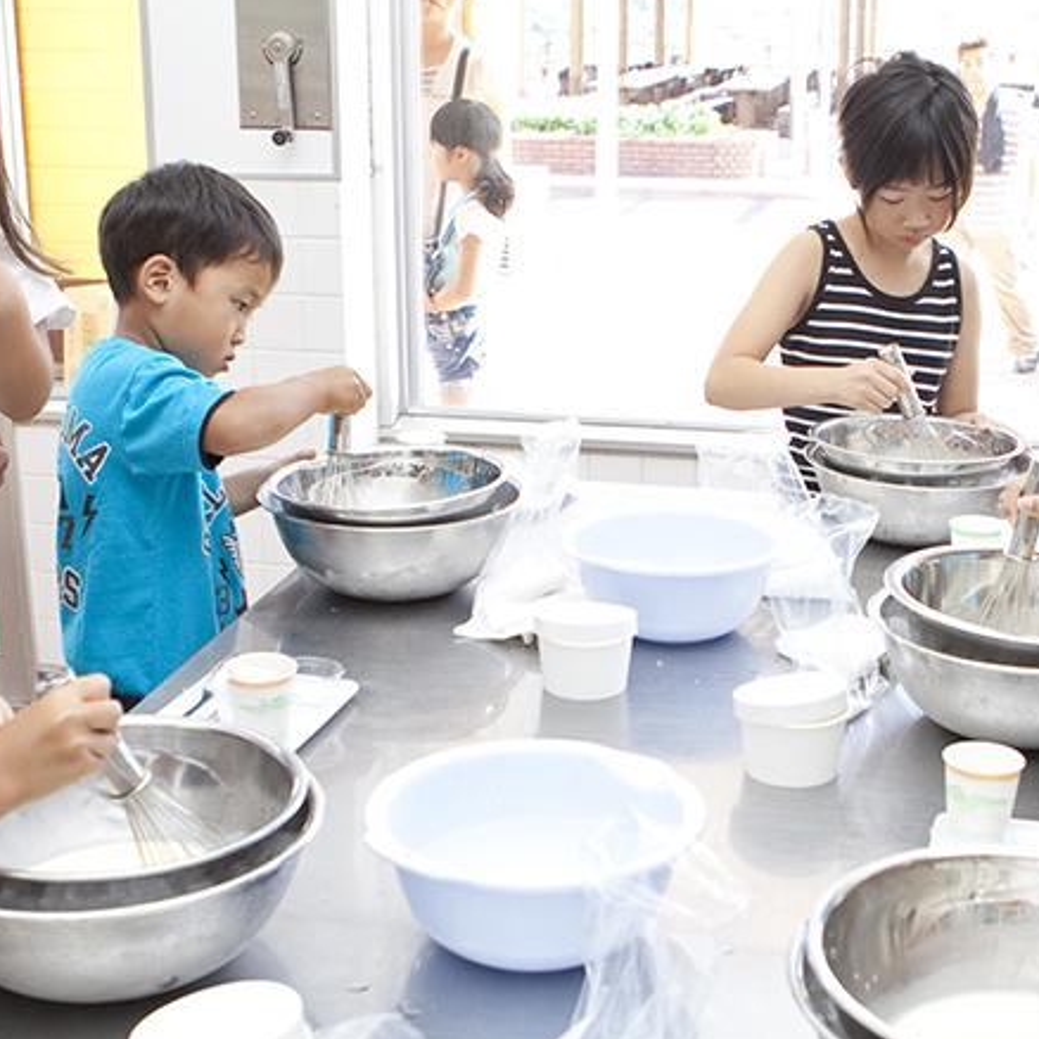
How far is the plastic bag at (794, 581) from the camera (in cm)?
205.7
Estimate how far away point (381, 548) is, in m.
2.098
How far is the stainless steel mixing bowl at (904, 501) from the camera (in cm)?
233.6
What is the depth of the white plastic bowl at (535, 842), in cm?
134.6
